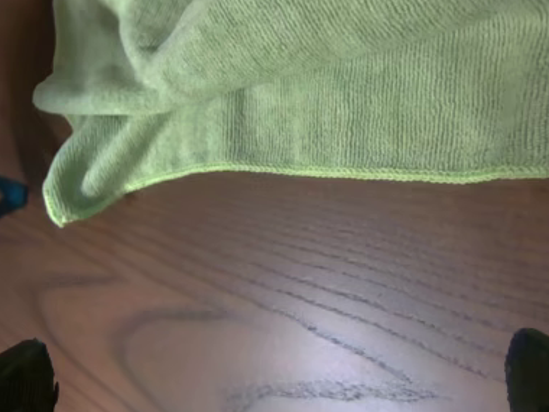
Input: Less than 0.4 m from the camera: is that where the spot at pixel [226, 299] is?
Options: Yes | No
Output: Yes
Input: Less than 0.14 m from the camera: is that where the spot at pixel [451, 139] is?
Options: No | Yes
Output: No
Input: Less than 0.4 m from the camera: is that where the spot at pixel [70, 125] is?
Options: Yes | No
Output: Yes
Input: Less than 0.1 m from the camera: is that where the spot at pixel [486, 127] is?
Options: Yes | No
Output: No
